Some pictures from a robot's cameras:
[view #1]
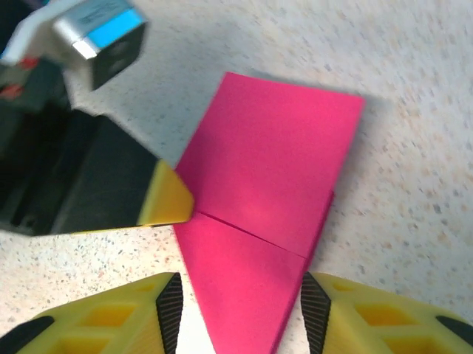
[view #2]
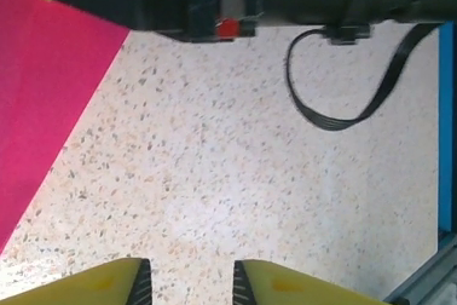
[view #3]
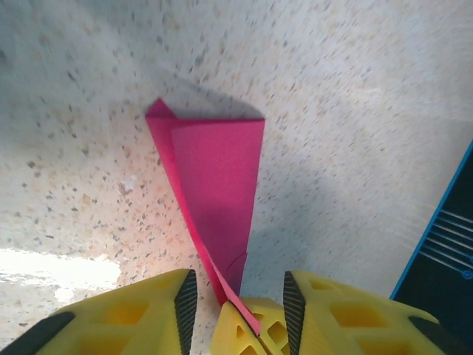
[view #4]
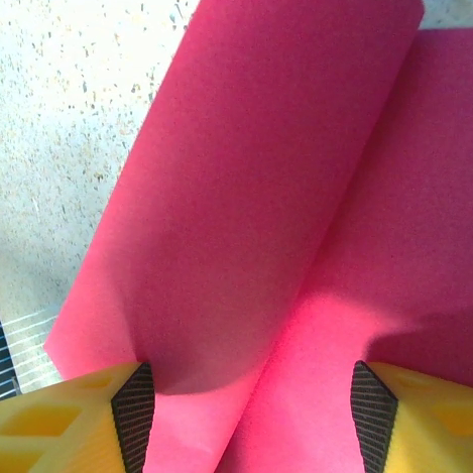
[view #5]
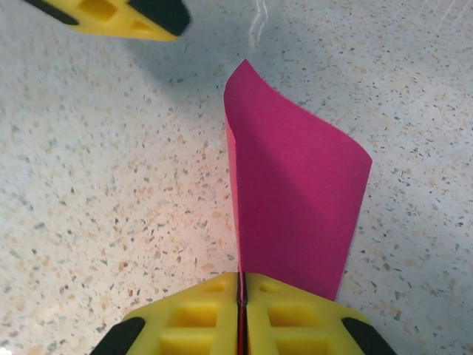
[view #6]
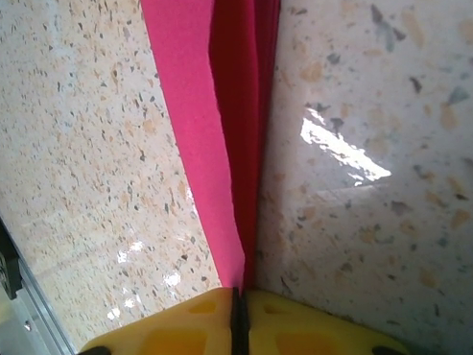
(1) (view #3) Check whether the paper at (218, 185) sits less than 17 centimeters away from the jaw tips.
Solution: Yes
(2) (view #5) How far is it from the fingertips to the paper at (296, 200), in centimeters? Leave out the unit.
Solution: 7
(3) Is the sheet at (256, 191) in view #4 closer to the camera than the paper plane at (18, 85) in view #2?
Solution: Yes
